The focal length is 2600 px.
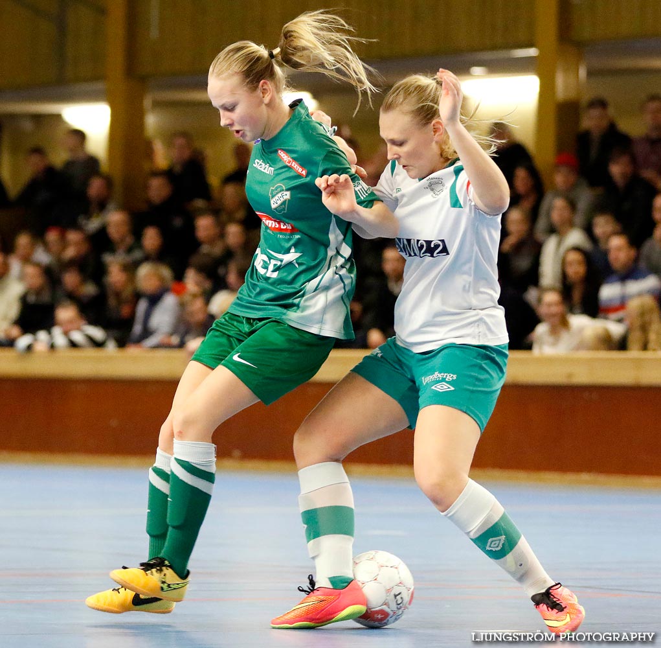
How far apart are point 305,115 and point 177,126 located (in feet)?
81.1

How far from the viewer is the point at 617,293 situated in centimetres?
1794

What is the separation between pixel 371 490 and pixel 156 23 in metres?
11.7

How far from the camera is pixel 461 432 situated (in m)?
7.35

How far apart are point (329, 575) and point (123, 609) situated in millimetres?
626

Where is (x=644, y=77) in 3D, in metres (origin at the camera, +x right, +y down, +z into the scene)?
(3.27, -2.56, 27.02)

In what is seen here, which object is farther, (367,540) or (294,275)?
(367,540)

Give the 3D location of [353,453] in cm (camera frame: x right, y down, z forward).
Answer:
(16, 92, 1850)

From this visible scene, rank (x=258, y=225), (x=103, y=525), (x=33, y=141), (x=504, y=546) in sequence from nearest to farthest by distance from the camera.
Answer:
(x=504, y=546), (x=103, y=525), (x=258, y=225), (x=33, y=141)

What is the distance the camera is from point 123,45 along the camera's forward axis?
27.7 m

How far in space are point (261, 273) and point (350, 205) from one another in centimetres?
60

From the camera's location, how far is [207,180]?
26.1 metres

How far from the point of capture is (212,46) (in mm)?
26906

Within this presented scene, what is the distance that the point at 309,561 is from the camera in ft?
33.9

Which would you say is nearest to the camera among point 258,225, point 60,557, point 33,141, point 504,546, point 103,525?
point 504,546

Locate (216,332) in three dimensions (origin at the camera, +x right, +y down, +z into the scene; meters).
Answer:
(-0.35, 0.03, 8.07)

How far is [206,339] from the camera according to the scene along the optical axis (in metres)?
8.04

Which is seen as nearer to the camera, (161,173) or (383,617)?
(383,617)

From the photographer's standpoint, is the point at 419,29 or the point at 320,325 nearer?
the point at 320,325

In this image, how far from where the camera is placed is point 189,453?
7.59 m

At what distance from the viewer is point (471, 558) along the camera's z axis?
34.9 feet

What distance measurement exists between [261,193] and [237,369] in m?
0.64

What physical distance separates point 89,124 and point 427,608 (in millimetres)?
24563
